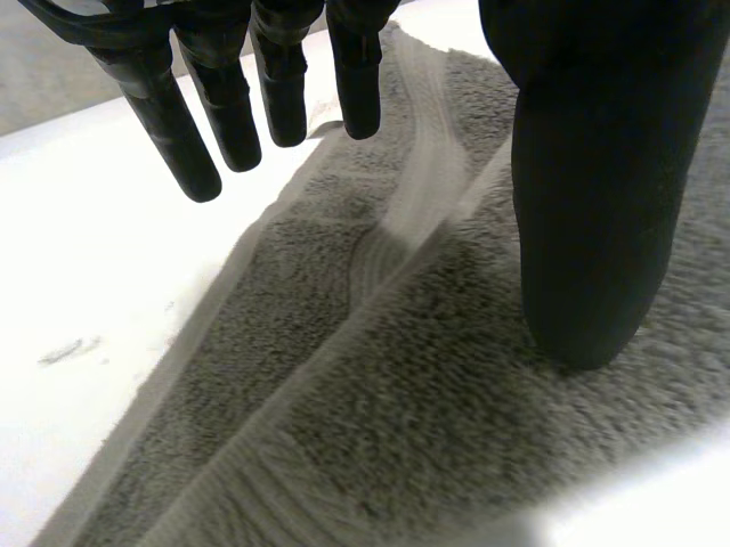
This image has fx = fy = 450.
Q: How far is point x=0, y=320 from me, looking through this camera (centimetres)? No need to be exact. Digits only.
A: 22
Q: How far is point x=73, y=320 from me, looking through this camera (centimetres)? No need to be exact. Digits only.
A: 21
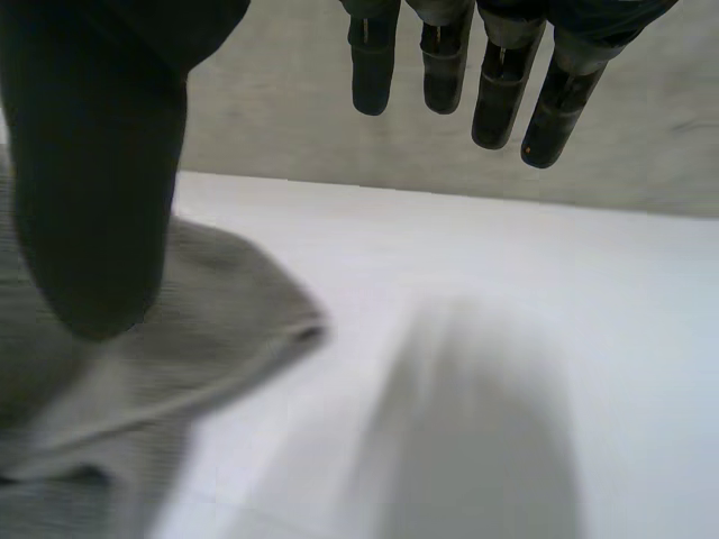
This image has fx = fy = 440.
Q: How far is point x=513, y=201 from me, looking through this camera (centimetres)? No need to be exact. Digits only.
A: 60
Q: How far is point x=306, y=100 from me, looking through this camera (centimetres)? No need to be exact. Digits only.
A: 66
